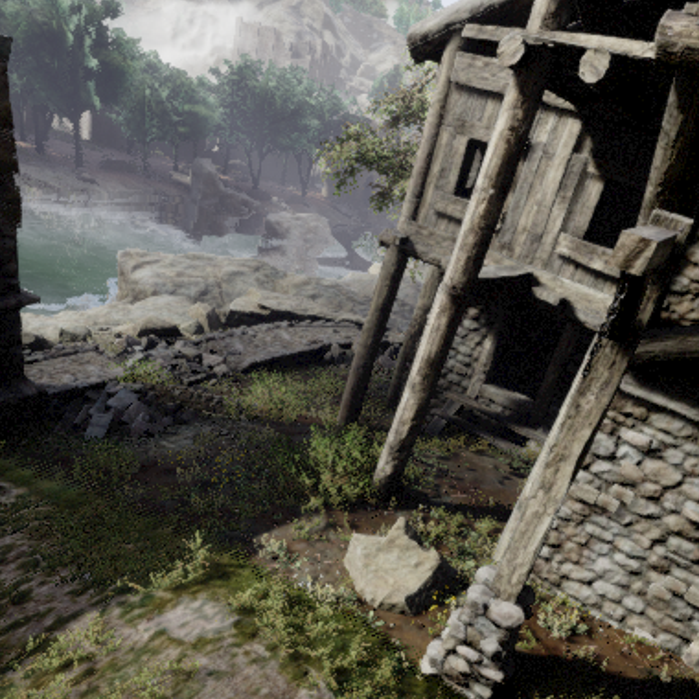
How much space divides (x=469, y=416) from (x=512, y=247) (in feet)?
15.1

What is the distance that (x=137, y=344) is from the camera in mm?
16590

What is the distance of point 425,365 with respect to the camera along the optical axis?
8.31 metres

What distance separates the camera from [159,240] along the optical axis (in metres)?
42.6

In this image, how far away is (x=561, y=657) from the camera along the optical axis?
244 inches

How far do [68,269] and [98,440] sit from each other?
24.9 m

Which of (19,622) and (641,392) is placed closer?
(19,622)

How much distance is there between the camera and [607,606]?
687 centimetres

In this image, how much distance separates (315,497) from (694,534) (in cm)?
511

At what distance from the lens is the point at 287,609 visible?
6260mm

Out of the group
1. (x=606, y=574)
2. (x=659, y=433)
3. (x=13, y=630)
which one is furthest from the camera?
(x=606, y=574)

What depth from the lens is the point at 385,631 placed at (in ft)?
20.7

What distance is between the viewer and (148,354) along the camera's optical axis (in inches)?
581

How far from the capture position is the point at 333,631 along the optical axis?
6.02 meters

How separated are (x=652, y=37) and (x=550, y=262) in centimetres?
491

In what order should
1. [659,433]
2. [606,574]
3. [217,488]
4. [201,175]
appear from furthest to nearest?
[201,175] → [217,488] → [606,574] → [659,433]

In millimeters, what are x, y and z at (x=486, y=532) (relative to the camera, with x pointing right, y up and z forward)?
(2146, -2861, 8715)

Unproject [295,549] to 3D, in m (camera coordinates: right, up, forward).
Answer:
(-0.72, -2.71, 7.67)

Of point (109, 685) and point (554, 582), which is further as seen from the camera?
point (554, 582)

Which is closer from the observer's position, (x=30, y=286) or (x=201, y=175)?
(x=30, y=286)

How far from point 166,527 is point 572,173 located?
25.9 ft

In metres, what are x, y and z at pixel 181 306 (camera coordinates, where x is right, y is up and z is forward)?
(-5.86, 1.35, 21.68)

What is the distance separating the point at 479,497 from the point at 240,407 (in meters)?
5.73
